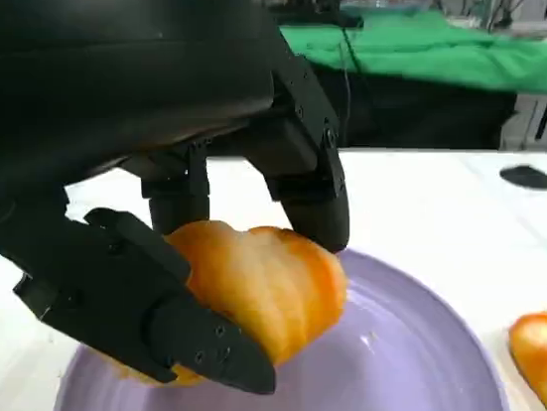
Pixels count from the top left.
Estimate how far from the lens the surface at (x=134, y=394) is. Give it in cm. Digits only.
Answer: 18.7
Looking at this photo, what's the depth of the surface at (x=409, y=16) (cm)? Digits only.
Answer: 114.7
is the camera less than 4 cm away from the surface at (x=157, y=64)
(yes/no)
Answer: no
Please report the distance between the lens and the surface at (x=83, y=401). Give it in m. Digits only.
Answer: 0.172
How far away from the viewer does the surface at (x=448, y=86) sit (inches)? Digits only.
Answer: 24.7
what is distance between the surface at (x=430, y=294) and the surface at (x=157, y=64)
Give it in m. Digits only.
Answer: 0.203
